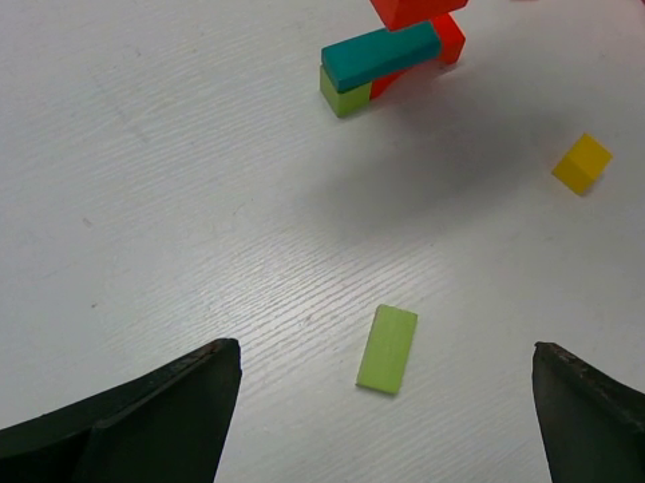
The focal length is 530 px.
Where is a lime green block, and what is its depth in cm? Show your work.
Pixel: (348, 102)
Endpoints: (321, 89), (366, 104)
Size in the image = √((366 − 321)² + (104 − 89)²) = 47 px
True size ≈ 3.2 cm
Depth = focal length × true size / size in the image = 530 × 3.2 / 47 = 36.1 cm
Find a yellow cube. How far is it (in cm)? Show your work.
Pixel: (586, 161)
Endpoints: (566, 185), (599, 145)
Size in the image = √((599 − 566)² + (185 − 145)²) = 52 px
True size ≈ 3.3 cm
Depth = focal length × true size / size in the image = 530 × 3.3 / 52 = 33.6 cm
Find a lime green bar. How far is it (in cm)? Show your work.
Pixel: (380, 369)
Endpoints: (376, 389), (397, 309)
Size in the image = √((397 − 376)² + (389 − 309)²) = 83 px
True size ≈ 4.9 cm
Depth = focal length × true size / size in the image = 530 × 4.9 / 83 = 31.3 cm
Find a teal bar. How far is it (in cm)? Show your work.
Pixel: (360, 60)
Endpoints: (327, 72), (435, 32)
Size in the image = √((435 − 327)² + (72 − 32)²) = 115 px
True size ≈ 7.5 cm
Depth = focal length × true size / size in the image = 530 × 7.5 / 115 = 34.6 cm
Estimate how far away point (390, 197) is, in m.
0.347
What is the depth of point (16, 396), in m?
0.286
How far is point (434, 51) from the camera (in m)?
0.340
